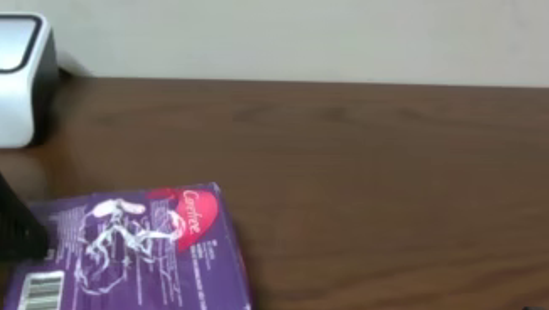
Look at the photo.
- Seen from the camera, which is farther off, the spot at (357,218) or the spot at (431,91)?
- Of the spot at (357,218) and the spot at (431,91), the one sitting further away is the spot at (431,91).
- Seen from the camera, which is farther off, the spot at (366,54) or the spot at (142,290)?
- Of the spot at (366,54) and the spot at (142,290), the one sitting further away is the spot at (366,54).
- Seen from the camera, which is farther off, the spot at (346,98) or the spot at (527,275)?
- Of the spot at (346,98) and the spot at (527,275), the one sitting further away is the spot at (346,98).
- How far does the spot at (495,32) lie from the point of view of this shot?
- The distance between the lens and the spot at (495,32) is 58.8 cm.
- For the log: distance between the spot at (142,290) and the spot at (527,275)?
- Measured point to point, the spot at (142,290) and the spot at (527,275) are 24.9 cm apart.
